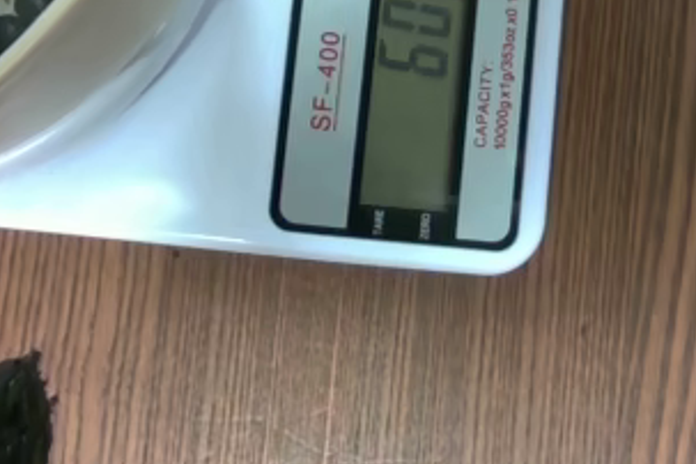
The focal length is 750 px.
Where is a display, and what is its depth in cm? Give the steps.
Pixel: (414, 118)
Endpoints: (371, 91), (458, 100)
Size in pixels = √((458 - 371)² + (100 - 91)²) = 87 px
Physical size ≈ 2.0 cm
Depth = focal length · physical size / size in pixels = 750 · 2.0 / 87 = 17.2 cm
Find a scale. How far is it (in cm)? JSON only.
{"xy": [336, 129], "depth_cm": 16.5}
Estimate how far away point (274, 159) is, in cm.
16.3
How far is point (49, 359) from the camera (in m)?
0.18
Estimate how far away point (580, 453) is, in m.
0.18
